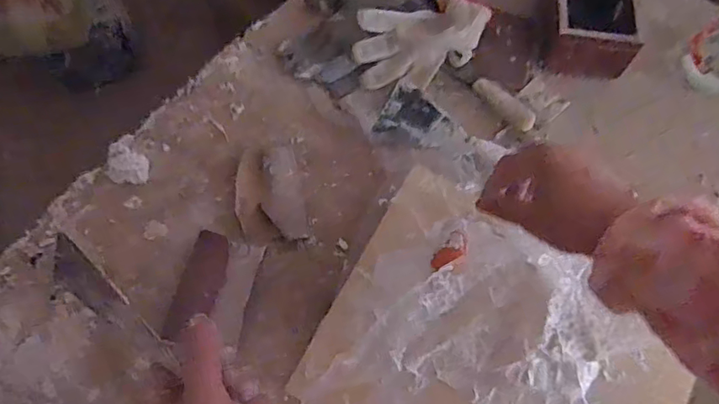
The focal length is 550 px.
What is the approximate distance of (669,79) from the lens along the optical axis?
713 millimetres

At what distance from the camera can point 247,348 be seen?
1.715ft

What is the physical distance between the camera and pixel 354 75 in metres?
0.673

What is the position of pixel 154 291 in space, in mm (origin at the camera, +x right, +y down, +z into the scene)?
(-207, 90, 552)

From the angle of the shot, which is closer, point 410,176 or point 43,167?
point 410,176

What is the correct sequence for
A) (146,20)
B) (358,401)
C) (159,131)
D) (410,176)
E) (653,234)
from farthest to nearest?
(146,20) > (159,131) > (410,176) > (358,401) > (653,234)

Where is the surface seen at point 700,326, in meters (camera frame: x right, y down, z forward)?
(0.214, 0.078, 0.340)

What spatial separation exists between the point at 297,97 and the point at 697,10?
0.545m

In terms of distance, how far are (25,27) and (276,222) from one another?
1.178 metres

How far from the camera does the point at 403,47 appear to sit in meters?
0.676

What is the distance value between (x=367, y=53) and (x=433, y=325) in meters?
0.339

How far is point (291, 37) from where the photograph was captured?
702mm

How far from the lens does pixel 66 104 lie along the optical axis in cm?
148.4

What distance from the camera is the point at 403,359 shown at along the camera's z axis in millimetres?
518

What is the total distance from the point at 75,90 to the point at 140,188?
1068 millimetres

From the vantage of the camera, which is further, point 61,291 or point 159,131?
point 159,131

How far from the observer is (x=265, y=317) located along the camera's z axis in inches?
21.36

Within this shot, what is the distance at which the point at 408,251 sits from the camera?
0.546 m

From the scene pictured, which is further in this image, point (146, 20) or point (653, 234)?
point (146, 20)

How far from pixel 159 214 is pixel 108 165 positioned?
0.089 m

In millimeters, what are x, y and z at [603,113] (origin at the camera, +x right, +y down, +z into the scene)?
(315, -114, 705)

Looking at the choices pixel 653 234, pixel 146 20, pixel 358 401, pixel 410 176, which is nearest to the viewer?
pixel 653 234

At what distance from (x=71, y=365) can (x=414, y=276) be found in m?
0.339
